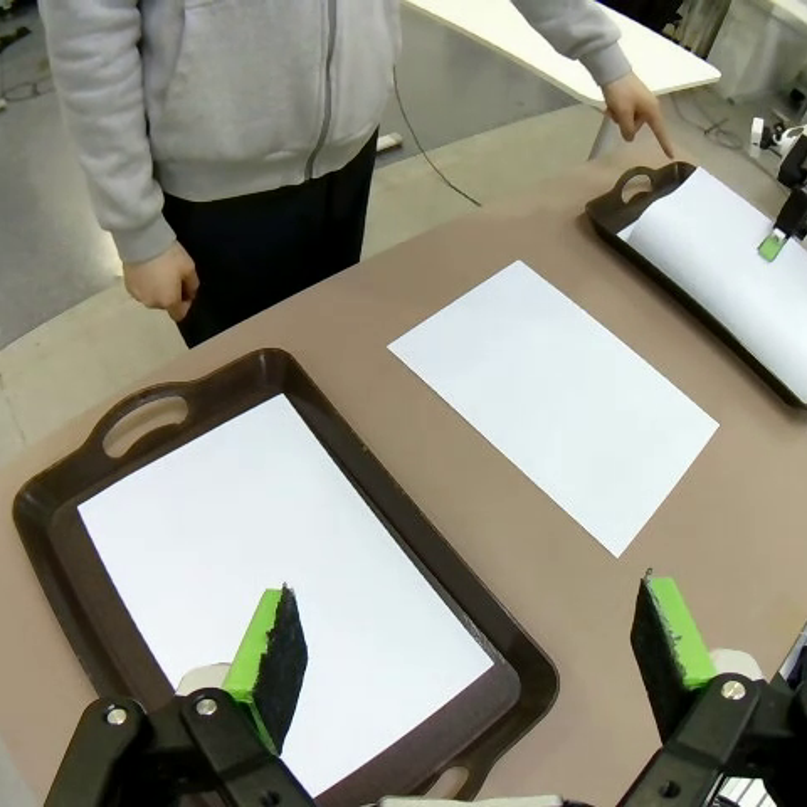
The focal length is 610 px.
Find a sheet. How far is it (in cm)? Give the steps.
Location: (538, 377)
Opposite edges: (457, 300), (668, 492)
Apparent span = sqrt((668 - 457)^2 + (492 - 300)^2) = 285 px
Actual span: about 29.5 cm
Depth = focal length * actual span / apparent span = 610 * 29.5 / 285 = 63.1 cm
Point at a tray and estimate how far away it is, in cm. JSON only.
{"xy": [466, 735], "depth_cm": 40.8}
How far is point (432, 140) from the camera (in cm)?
237.4
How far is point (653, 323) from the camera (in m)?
0.678
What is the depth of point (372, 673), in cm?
42.1
